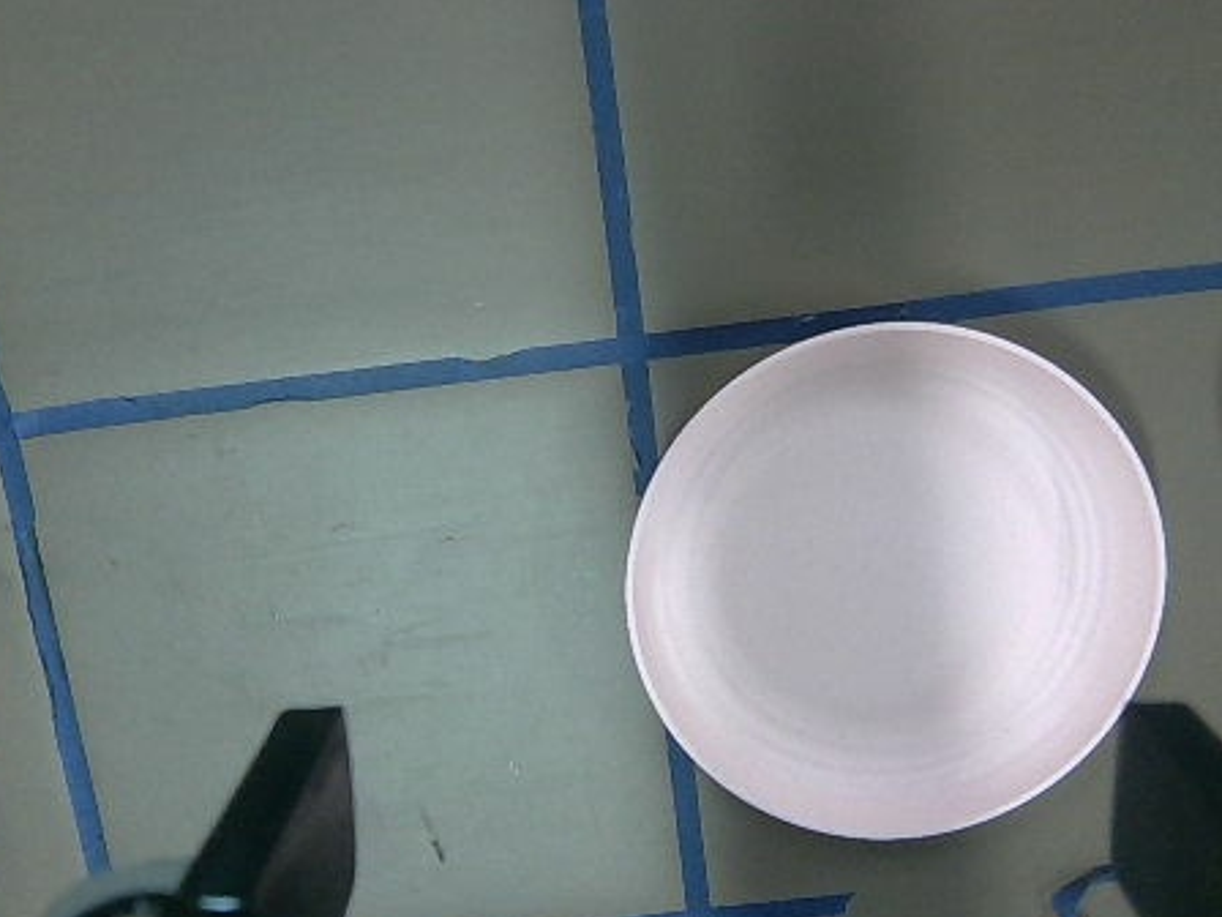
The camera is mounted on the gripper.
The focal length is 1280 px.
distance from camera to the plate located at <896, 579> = 49.2cm
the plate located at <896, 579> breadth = 19.9cm
